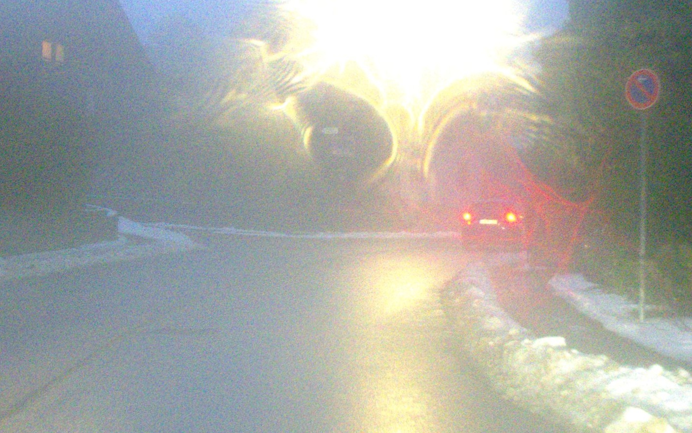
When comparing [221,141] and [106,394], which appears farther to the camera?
[221,141]

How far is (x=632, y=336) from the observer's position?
16389mm

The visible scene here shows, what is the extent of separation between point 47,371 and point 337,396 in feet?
8.55

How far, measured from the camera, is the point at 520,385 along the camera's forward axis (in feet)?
41.3

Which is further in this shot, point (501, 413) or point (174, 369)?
point (174, 369)

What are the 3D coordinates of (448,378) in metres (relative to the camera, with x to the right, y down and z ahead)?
(0.82, 1.28, 13.31)

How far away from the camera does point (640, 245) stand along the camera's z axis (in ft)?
58.4

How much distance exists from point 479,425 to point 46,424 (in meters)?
2.82

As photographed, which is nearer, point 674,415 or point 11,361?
point 674,415

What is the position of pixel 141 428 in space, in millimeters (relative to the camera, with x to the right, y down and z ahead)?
(-1303, 1337, 10606)

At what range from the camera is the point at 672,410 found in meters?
10.3

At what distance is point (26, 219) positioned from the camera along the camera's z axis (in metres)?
31.5

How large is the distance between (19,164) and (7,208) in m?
0.82

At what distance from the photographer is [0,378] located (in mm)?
13039

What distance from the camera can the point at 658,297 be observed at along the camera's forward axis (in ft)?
57.0

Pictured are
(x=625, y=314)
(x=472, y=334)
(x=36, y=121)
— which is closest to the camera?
(x=472, y=334)

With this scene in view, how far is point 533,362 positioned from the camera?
1301cm

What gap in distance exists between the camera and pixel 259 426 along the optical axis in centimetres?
1059

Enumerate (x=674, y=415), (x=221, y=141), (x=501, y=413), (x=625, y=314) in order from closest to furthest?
(x=674, y=415) < (x=501, y=413) < (x=625, y=314) < (x=221, y=141)

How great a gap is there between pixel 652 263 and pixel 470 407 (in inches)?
241

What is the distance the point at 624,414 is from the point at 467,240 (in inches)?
1480

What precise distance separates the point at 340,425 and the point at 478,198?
37200 millimetres

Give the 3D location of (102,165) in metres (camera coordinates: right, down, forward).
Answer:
(-5.23, -1.08, 35.83)
